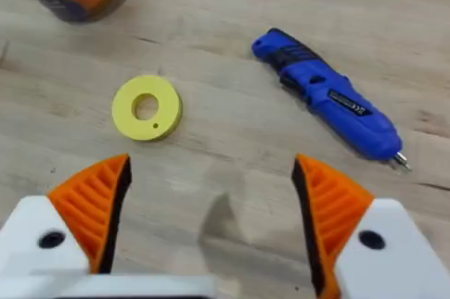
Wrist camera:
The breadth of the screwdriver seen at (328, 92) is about 5.2 cm.
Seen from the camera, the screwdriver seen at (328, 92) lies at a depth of 38.2 cm.
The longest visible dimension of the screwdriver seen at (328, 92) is 22.8 cm.
